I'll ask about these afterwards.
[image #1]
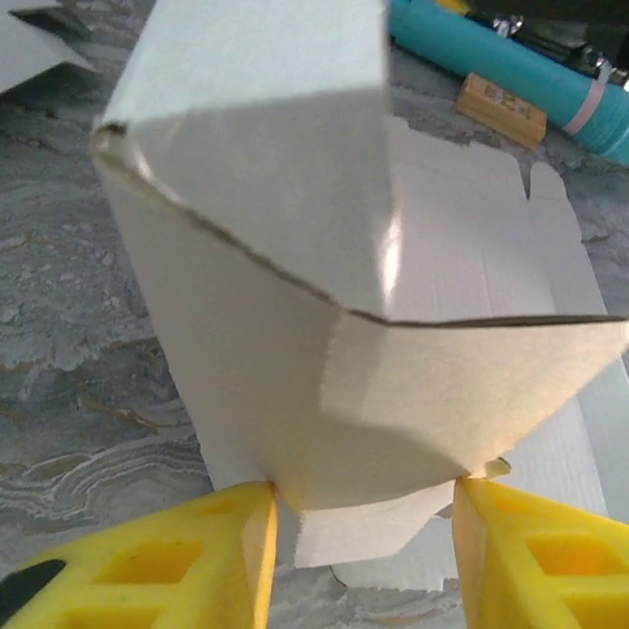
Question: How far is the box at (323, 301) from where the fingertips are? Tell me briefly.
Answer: Something like 5.3 centimeters.

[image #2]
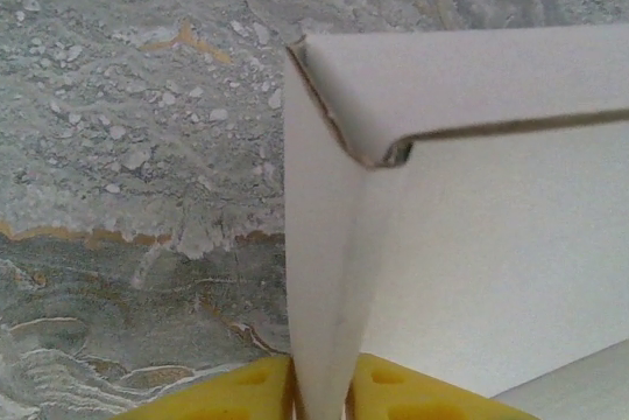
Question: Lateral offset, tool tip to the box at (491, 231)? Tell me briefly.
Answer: It's 4.7 centimeters right.

